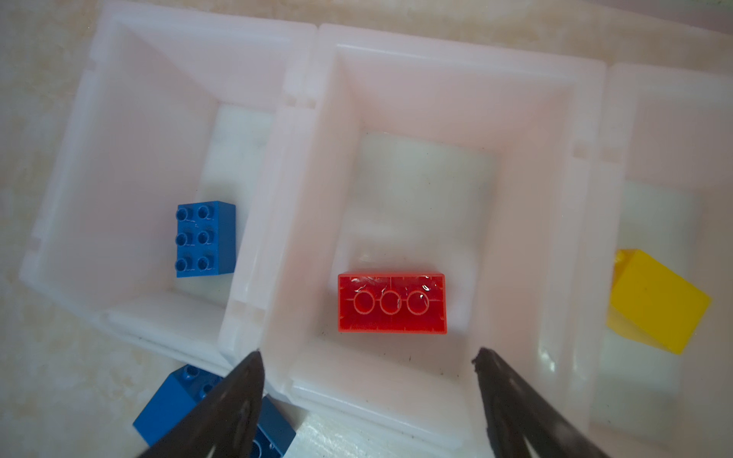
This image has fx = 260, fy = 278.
The side-to-side move that centers the gripper on the tilted yellow brick at (658,301) is 6 inches right.
The side-to-side move that centers the gripper on the six-stud blue brick at (206,238) is 4 inches left.
With respect to the fingers, the red brick at (392,303) is located on the right.
